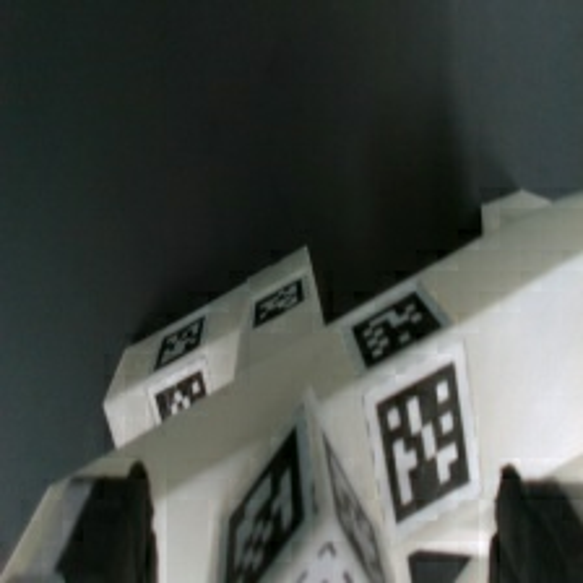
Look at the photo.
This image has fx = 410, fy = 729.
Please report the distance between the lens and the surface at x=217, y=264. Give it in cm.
Estimated at 19.3 cm.
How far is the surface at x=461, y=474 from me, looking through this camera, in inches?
About 4.0 in from the camera.
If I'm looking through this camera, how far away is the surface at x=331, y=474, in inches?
It's 3.2 in away.
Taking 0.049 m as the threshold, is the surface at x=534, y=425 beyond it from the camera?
yes
